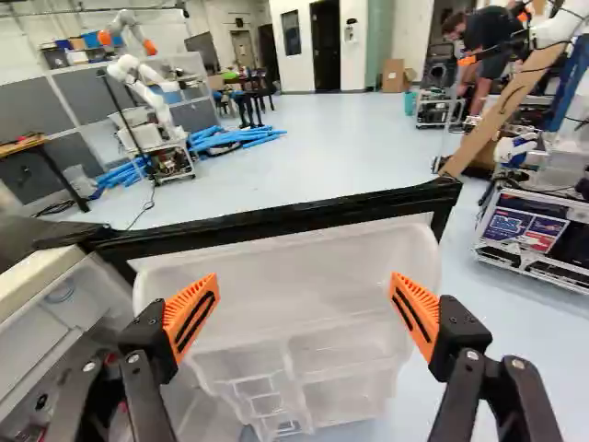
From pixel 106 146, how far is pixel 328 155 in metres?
2.542

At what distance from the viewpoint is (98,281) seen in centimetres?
30.7

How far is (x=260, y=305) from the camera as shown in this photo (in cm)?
33.7

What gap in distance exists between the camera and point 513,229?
0.973 meters

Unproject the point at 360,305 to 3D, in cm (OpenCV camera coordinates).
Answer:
(9.0, 11.9, 35.2)

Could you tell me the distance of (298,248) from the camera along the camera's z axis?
11.44 inches

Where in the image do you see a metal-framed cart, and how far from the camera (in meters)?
(528,265), 1.006 meters

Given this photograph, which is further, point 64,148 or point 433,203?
point 64,148

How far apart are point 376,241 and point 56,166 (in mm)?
3078

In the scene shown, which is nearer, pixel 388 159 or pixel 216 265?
pixel 216 265

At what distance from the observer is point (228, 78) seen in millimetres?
4952

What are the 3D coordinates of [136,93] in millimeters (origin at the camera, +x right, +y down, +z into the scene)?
(-1714, -1407, 2196)

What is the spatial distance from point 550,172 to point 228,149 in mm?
3238

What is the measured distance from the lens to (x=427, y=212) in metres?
0.284

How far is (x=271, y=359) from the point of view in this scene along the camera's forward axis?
0.376 m

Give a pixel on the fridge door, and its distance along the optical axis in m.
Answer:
[284, 276], 0.315 m

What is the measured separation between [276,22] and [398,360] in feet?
25.935

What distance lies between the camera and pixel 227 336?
1.110ft

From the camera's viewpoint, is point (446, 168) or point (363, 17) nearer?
point (446, 168)
